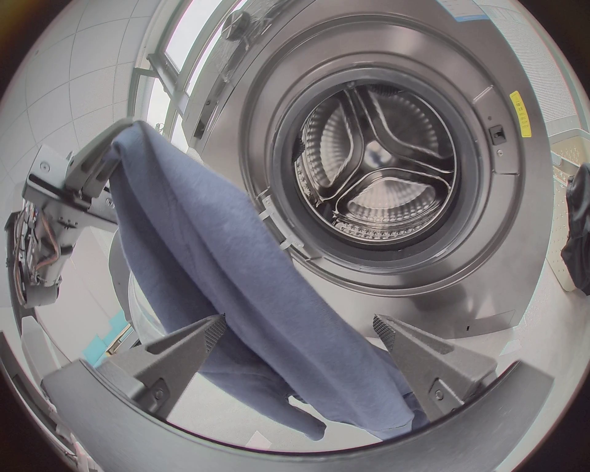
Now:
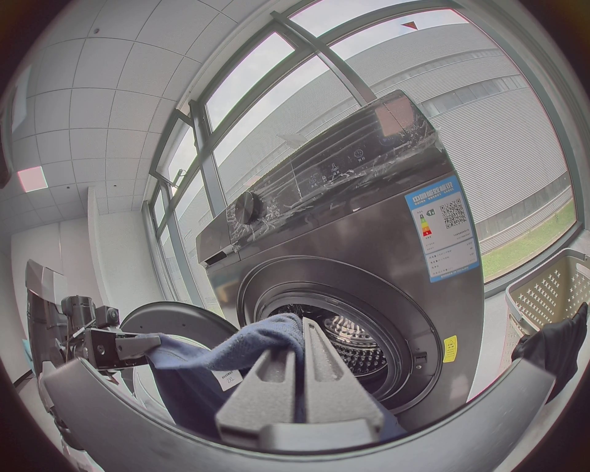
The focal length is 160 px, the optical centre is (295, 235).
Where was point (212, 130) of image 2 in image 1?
[179, 70]
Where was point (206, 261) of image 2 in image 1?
[196, 134]
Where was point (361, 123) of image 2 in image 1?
out of view
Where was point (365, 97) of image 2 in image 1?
out of view
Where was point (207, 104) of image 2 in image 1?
[167, 50]
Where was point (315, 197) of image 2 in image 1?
out of view
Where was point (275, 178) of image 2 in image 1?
out of view
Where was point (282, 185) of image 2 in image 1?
out of view
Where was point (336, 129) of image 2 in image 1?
out of view
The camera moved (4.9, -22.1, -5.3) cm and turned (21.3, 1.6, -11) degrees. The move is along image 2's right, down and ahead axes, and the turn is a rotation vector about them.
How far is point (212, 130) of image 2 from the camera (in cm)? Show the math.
Same point in image 1: (179, 70)
Lens distortion: too large to triangulate
Depth ≈ 151.9 cm
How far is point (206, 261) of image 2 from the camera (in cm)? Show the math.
Same point in image 1: (196, 134)
Lens distortion: too large to triangulate
Depth ≈ 40.9 cm
